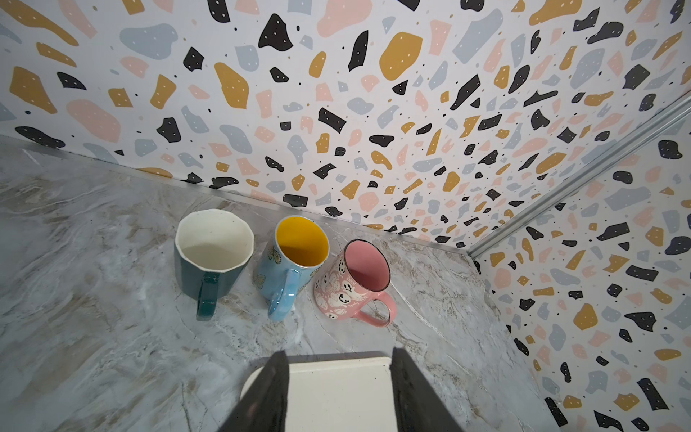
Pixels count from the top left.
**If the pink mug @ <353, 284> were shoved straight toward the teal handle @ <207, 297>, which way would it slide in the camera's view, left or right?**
left

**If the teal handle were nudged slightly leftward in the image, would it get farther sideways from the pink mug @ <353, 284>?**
yes

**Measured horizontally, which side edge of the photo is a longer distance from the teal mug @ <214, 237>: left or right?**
right

